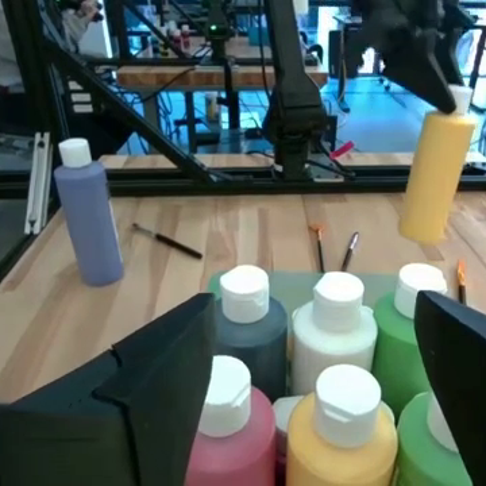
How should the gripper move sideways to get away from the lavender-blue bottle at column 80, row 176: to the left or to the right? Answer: right
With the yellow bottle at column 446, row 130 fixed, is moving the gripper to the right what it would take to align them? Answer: yes
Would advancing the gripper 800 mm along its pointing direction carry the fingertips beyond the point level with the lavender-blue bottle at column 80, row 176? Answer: yes
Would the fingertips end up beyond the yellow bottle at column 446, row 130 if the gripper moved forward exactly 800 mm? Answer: yes
